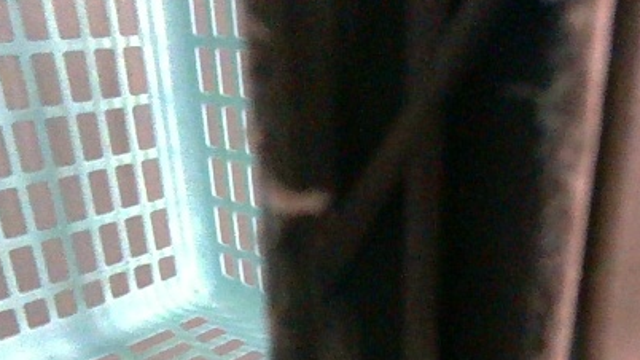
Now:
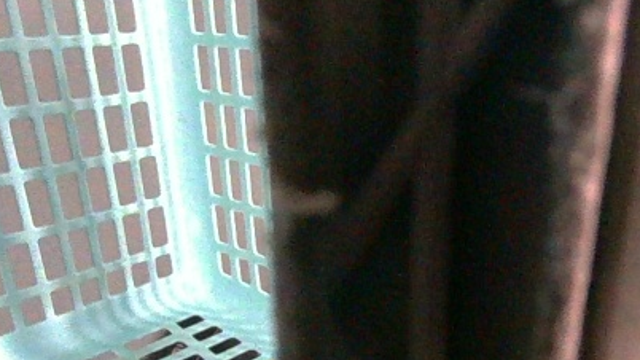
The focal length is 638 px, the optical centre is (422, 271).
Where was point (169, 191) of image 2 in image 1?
[172, 193]
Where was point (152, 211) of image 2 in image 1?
[154, 213]
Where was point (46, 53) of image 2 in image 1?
[48, 57]
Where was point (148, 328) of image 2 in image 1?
[152, 330]
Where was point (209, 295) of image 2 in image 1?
[212, 297]
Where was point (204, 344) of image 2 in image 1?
[208, 346]
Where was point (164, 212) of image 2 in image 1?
[167, 214]
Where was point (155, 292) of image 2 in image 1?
[158, 294]
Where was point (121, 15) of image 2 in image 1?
[123, 18]
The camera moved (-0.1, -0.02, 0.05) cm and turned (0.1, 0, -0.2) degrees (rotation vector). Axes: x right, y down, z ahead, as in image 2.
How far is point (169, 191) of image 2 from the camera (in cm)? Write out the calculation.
In image 1: (172, 193)
Lens distortion: small
Corrected for the turn = (172, 193) rotated by (-0.1, 0, 0.2) degrees = (172, 193)
Parallax in x = 172 − 169 = 3 px, too small to triangulate
Depth ≈ 33.9 cm
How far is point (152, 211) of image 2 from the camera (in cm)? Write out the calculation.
In image 1: (154, 213)
Lens distortion: small
Corrected for the turn = (154, 213) rotated by (-0.1, 0, 0.2) degrees = (154, 213)
Parallax in x = 154 − 152 = 2 px, too small to triangulate
Depth ≈ 33.7 cm
